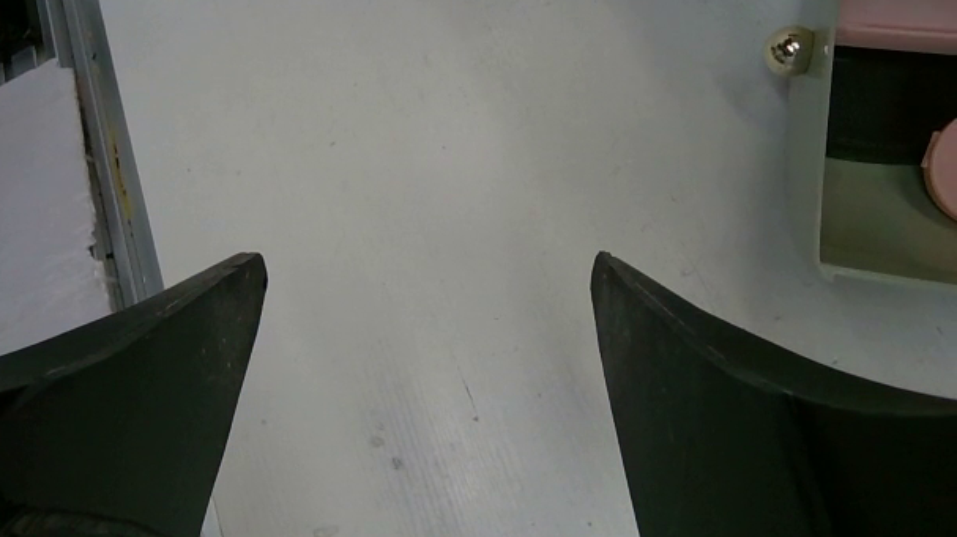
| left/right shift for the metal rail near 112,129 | Left 0.239 metres. |
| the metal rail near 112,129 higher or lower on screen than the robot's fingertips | Higher. |
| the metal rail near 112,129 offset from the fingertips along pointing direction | 0.234 metres. |
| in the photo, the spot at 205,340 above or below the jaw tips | Below. |
